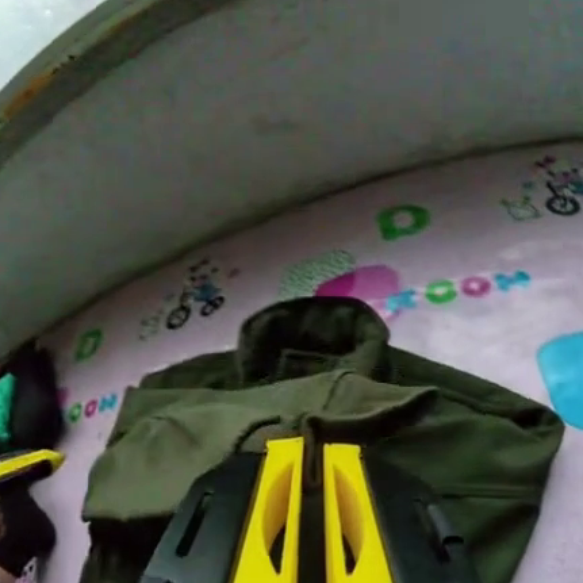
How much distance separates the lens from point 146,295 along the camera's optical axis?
0.653 m

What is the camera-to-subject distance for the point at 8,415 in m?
0.506

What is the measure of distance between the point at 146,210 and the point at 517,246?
1.746 feet

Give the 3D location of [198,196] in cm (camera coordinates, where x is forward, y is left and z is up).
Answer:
(60.5, 14.5, 15.5)

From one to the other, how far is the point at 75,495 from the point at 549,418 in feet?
1.909

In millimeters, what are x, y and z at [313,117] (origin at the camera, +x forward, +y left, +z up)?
(526, -26, 247)

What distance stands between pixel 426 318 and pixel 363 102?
1.051 feet

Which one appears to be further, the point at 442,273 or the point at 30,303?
the point at 30,303

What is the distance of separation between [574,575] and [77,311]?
35.04 inches

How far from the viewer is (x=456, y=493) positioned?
0.234m

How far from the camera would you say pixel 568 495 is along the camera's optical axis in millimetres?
218

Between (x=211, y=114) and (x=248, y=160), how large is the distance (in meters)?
0.089

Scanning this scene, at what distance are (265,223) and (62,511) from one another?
54.0 centimetres

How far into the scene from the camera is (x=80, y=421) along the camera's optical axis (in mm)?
524

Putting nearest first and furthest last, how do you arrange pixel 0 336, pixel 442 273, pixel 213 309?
pixel 442 273 → pixel 213 309 → pixel 0 336

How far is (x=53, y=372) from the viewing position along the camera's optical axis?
25.59 inches

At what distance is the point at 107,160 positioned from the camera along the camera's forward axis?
53.1 cm

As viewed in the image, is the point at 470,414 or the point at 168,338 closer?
the point at 470,414

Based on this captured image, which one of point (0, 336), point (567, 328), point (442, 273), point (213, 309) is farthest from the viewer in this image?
point (0, 336)

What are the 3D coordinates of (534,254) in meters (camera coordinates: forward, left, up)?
(0.394, -0.274, 0.062)

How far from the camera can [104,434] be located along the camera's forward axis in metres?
0.478

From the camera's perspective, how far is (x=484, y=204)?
0.479 meters

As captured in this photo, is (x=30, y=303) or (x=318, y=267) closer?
(x=318, y=267)
